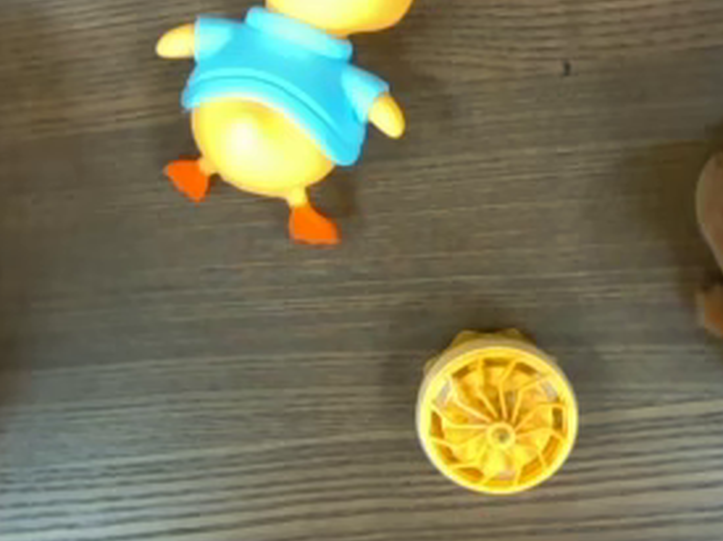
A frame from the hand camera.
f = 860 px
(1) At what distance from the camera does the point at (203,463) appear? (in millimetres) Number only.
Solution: 315
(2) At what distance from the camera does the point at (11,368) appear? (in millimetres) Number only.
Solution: 313
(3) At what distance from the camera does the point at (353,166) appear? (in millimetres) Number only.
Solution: 291
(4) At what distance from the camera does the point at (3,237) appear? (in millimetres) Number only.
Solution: 304
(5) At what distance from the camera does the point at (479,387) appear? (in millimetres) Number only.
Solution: 276
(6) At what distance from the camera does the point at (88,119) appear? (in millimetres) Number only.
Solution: 294
